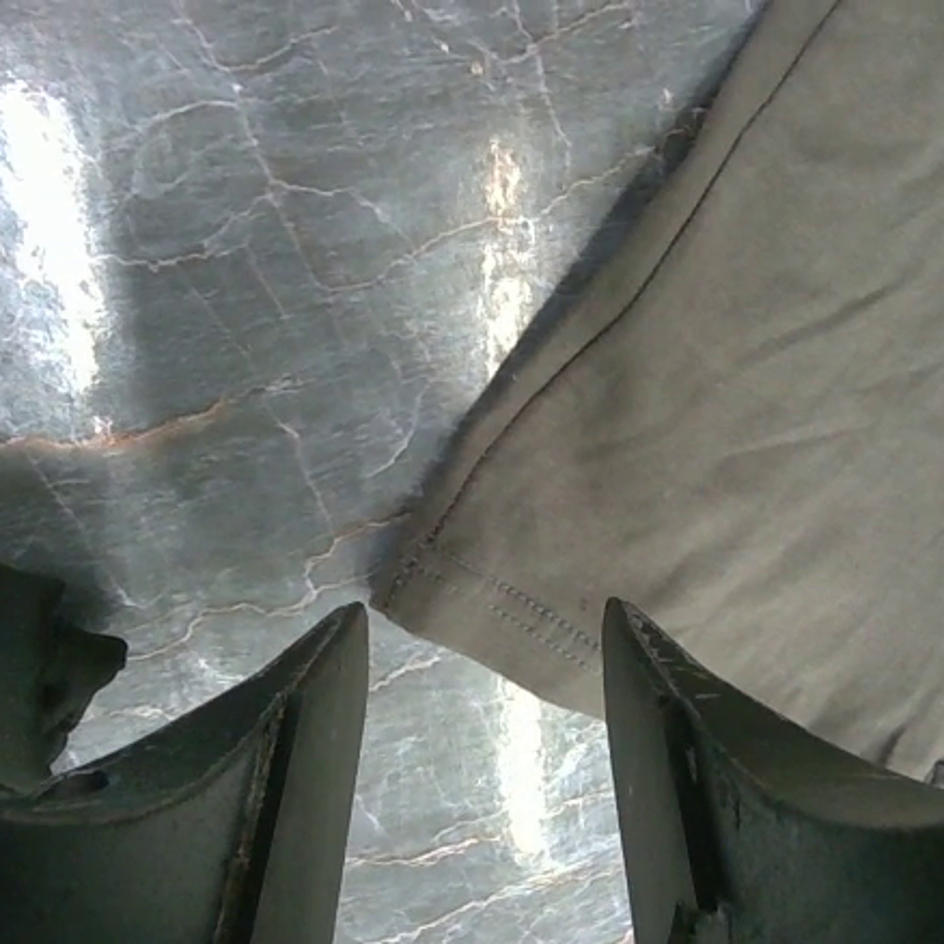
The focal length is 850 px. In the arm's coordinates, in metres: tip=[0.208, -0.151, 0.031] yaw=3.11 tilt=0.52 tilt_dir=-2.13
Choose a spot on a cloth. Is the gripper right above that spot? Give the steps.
Cloth: at (848, 421)
Where the gripper would land: (452, 567)
Gap right in the image ≈ 0.088 m
Gap up in the image ≈ 0.023 m
Image right, in the arm's axes = (cos(yaw), sin(yaw)) = (cos(3.11), sin(3.11)) = (-1.000, 0.032)
Image up, in the arm's axes = (-sin(yaw), cos(yaw)) = (-0.032, -1.000)
Move = gap right · image right + gap up · image up = 0.088 · (-1.000, 0.032) + 0.023 · (-0.032, -1.000) = (-0.089, -0.020) m
Goal = tip + move = (0.208, -0.151) + (-0.089, -0.020) = (0.119, -0.171) m
Distance to move = √((-0.089)² + (-0.020)²) = 0.091 m
Lined up (within 0.02 m)? 0.091 ≥ 0.02, so no
